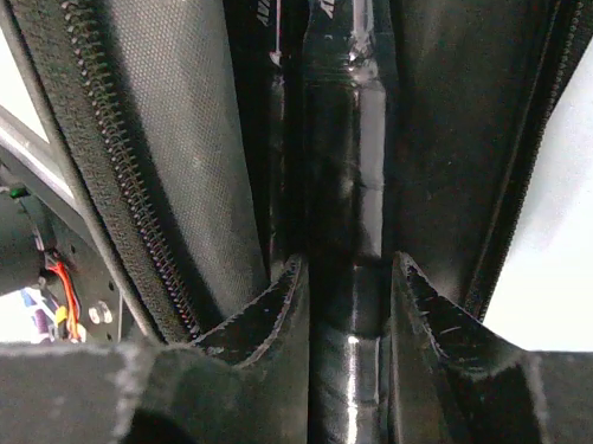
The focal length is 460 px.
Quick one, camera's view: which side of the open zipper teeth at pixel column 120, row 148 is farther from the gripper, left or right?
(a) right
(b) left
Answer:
b
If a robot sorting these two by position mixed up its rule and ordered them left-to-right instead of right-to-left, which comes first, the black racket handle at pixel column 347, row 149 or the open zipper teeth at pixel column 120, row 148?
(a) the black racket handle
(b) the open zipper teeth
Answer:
b
